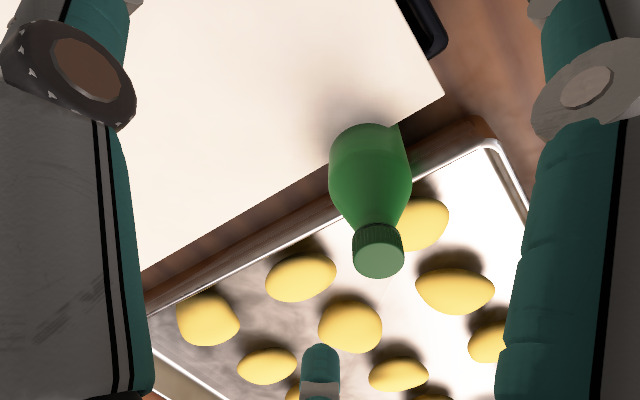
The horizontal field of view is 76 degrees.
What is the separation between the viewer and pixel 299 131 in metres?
0.342

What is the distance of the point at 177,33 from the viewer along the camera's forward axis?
0.299m

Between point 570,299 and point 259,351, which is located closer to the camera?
point 570,299

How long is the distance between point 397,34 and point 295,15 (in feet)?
0.244

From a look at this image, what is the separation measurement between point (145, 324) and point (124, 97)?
0.036 meters

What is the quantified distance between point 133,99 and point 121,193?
0.019 meters

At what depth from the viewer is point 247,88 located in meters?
0.322

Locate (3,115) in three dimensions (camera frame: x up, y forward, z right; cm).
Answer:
(1.0, 5.0, -3.9)

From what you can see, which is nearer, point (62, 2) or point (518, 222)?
point (62, 2)

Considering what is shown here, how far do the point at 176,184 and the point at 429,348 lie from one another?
0.424 meters

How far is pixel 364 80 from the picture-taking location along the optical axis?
12.38 inches

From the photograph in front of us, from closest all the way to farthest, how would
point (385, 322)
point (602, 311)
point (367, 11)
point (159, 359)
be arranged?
point (602, 311) < point (367, 11) < point (385, 322) < point (159, 359)

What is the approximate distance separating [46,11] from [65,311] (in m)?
0.048

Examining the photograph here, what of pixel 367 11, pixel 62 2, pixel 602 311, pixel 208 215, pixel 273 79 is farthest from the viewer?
pixel 208 215

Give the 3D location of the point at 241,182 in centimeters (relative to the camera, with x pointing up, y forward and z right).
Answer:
(1.6, 37.4, -7.2)

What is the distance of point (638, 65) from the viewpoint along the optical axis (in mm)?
53

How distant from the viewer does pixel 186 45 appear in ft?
0.997

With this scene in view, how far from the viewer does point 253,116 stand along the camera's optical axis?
1.100ft

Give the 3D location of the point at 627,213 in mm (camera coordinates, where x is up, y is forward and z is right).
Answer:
(-2, 46, 34)

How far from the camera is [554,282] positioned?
1.81 inches

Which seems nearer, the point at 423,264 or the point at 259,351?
the point at 423,264

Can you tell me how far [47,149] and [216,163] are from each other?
0.320 m

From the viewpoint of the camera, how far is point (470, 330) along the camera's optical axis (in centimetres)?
55.8
